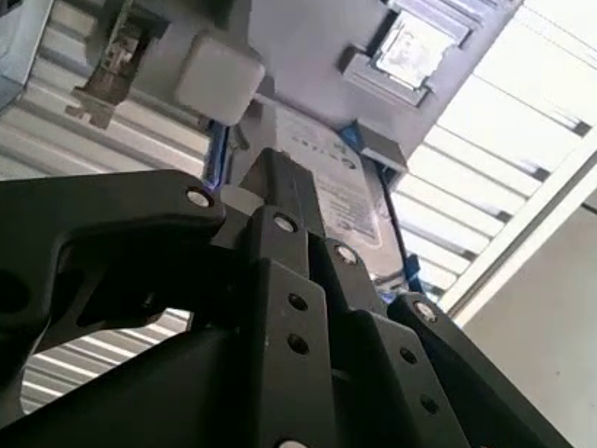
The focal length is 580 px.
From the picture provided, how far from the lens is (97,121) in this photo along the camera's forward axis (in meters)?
0.239

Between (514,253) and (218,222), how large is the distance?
382 millimetres

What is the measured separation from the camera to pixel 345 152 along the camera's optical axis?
349mm

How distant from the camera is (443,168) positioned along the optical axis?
405 mm

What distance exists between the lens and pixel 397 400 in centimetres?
8.2

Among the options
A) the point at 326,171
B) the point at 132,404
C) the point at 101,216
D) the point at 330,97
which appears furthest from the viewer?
the point at 330,97

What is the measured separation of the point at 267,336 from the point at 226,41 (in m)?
0.157

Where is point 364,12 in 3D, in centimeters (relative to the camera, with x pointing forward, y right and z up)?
(33.3, 3.8, 12.3)

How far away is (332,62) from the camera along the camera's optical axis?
1.144 feet

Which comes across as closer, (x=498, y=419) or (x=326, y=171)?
(x=498, y=419)

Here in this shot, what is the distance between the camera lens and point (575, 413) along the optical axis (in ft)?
5.324

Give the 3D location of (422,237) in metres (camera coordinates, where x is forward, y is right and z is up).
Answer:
(0.438, 0.092, -0.009)

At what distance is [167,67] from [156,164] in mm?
73

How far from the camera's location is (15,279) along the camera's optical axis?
0.070 meters

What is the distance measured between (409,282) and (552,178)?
19.3 cm

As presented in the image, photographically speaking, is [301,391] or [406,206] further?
[406,206]

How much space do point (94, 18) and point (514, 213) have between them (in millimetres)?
317

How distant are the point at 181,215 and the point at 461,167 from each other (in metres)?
0.333

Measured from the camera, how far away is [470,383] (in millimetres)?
104

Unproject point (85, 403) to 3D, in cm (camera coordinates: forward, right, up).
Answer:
(6.5, -2.4, -2.1)

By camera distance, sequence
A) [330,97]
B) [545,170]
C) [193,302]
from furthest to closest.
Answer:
[545,170] → [330,97] → [193,302]

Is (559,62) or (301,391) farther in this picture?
(559,62)

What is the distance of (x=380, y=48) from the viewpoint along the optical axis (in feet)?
1.101
